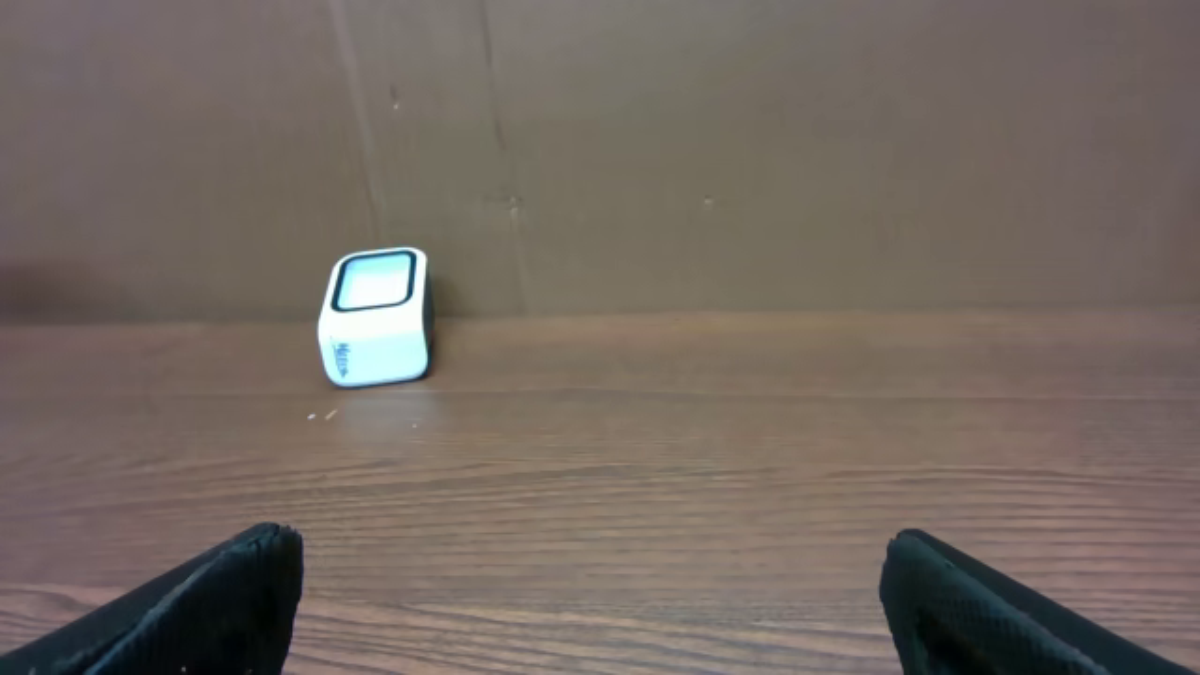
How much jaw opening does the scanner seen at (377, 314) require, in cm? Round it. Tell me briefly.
The real-world width of the scanner seen at (377, 314) is close to 9 cm.
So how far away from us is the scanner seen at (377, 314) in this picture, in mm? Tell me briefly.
In this image, the depth of the scanner seen at (377, 314) is roughly 518 mm.
